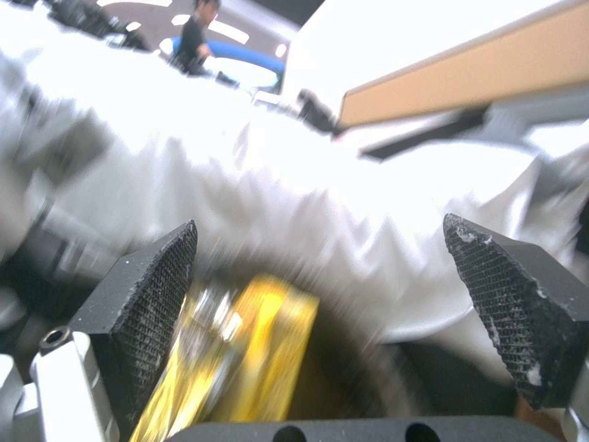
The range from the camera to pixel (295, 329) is 0.211 m.
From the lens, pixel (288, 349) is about 0.206 m away.
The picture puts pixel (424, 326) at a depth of 0.504 m.
